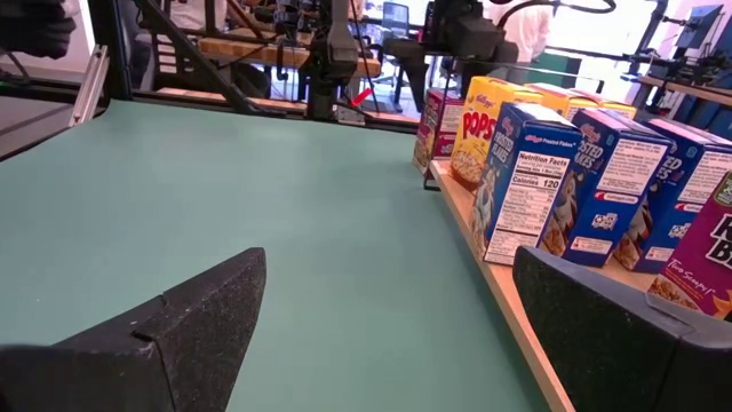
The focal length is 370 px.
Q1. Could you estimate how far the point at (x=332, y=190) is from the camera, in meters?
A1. The range from the camera to the point at (x=332, y=190) is 0.504 meters.

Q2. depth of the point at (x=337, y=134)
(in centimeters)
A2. The camera sees the point at (x=337, y=134) at a depth of 71.2 centimeters.

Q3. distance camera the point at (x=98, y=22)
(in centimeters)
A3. The point at (x=98, y=22) sits 55.8 centimeters from the camera.

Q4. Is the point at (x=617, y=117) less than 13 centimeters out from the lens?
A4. no

